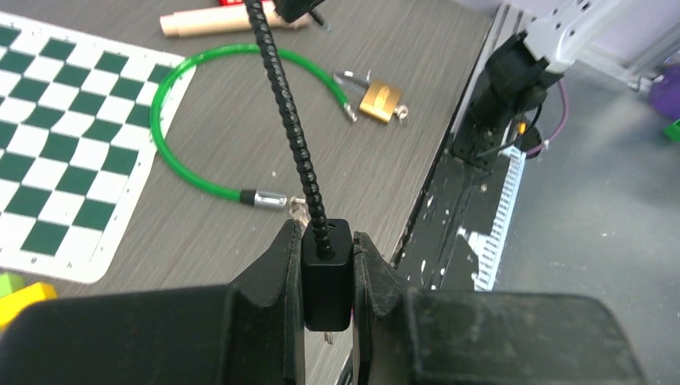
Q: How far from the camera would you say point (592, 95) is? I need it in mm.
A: 647
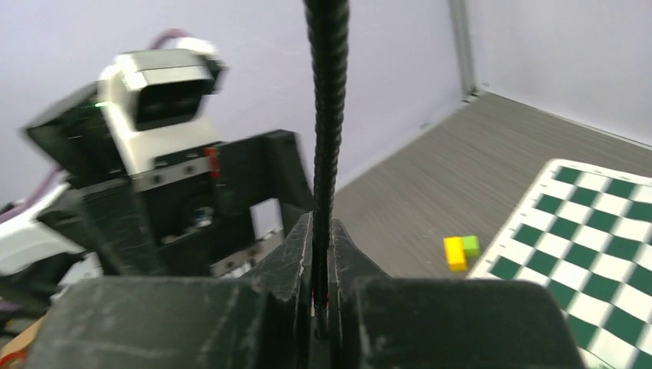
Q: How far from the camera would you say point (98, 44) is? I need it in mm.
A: 539
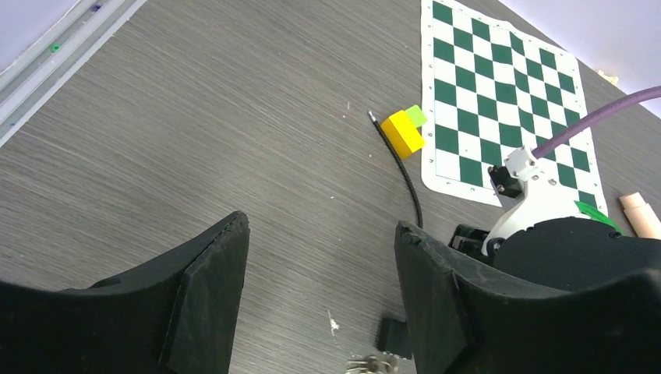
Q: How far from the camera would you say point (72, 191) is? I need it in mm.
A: 280
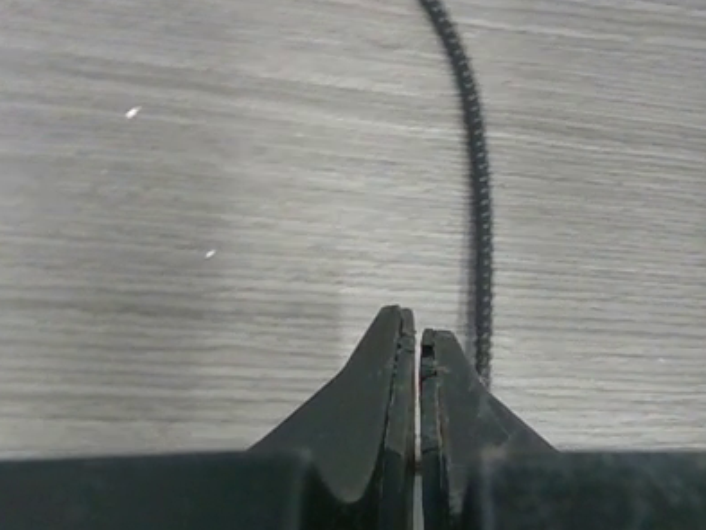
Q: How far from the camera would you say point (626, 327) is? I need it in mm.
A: 249
